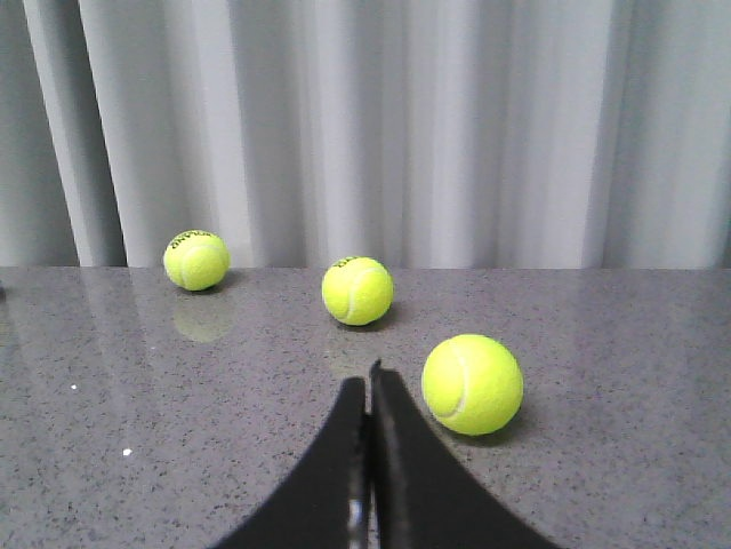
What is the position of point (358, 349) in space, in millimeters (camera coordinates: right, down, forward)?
(-3, 79, 502)

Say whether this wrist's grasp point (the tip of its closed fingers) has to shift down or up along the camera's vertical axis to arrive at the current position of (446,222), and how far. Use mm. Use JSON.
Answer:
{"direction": "up", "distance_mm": 79}

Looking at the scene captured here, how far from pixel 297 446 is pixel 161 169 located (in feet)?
1.435

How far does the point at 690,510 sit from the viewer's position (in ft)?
1.047

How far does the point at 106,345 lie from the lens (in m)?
0.520

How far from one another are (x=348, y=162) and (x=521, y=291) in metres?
0.243

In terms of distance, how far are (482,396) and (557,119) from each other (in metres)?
0.401

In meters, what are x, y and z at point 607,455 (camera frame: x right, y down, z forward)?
(0.157, 0.125, 0.364)

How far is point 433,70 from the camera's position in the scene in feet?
2.054

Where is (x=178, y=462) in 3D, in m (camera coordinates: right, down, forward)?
(-0.119, 0.131, 0.368)

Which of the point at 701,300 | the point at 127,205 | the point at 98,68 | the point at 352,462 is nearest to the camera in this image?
the point at 352,462

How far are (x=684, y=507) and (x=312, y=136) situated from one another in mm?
509

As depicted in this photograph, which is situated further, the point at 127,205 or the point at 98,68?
the point at 127,205

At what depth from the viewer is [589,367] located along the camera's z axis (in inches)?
18.31

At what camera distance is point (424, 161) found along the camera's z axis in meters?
0.667

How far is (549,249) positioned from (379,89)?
281 millimetres

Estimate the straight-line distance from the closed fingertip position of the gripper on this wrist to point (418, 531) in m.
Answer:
0.053

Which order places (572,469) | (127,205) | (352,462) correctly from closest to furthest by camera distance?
(352,462) < (572,469) < (127,205)

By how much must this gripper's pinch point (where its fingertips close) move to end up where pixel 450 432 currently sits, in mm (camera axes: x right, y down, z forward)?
(58, 86, 273)

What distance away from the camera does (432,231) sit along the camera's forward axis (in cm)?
69.3

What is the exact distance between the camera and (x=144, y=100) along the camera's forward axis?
0.655 meters

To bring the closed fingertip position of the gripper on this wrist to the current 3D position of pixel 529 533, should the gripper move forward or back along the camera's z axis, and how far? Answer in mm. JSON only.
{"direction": "back", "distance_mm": 53}

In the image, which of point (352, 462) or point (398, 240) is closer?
point (352, 462)

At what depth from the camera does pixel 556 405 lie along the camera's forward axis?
1.367ft

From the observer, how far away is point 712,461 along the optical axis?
0.356 metres

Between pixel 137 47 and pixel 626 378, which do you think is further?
pixel 137 47

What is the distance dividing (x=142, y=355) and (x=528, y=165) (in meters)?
0.469
